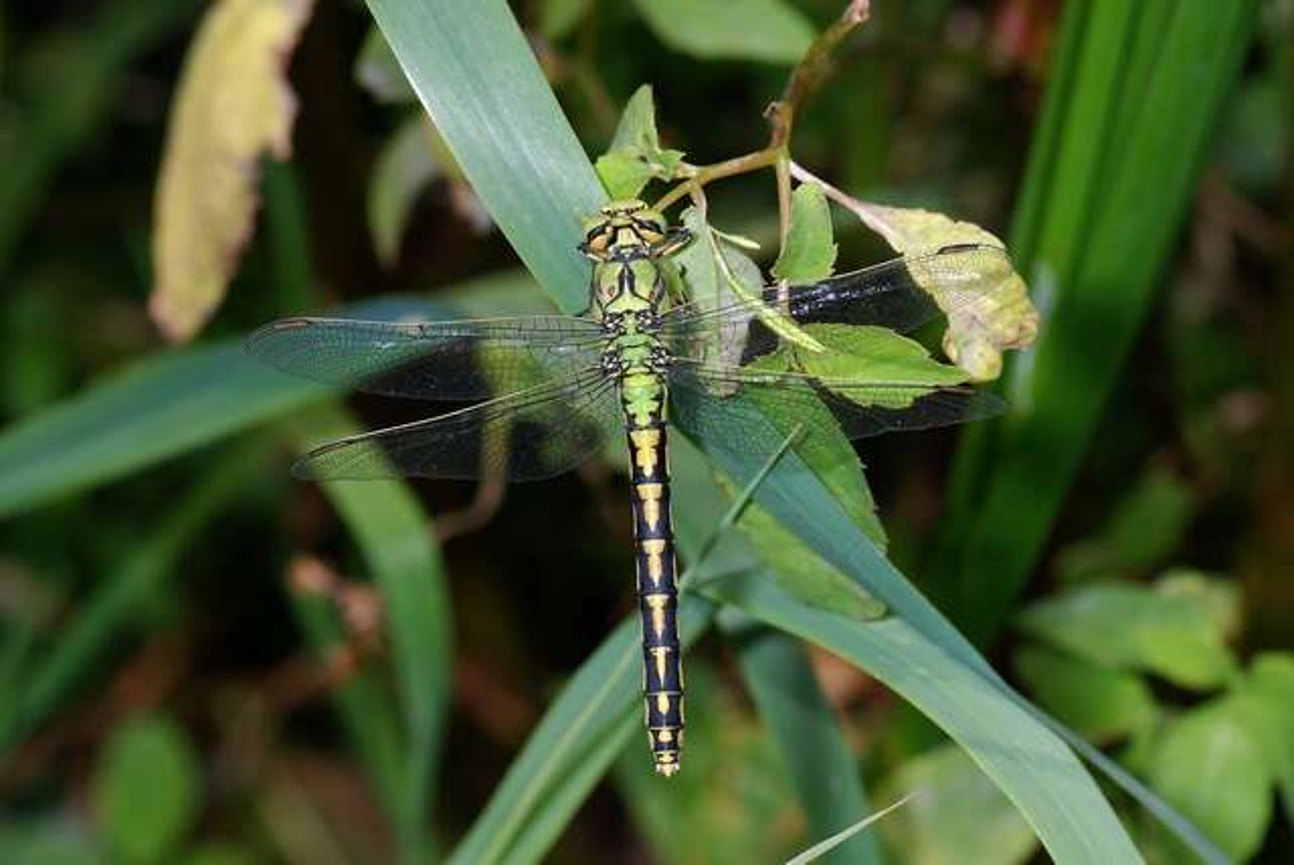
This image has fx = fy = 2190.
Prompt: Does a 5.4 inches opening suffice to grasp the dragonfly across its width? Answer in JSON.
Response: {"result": true}

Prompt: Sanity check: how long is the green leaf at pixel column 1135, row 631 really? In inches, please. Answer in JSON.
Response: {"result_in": 0.9}

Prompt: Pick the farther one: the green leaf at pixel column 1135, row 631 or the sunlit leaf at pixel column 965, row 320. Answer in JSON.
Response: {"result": "green leaf"}

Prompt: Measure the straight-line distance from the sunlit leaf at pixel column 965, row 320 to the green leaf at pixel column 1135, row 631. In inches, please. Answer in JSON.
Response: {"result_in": 2.8}

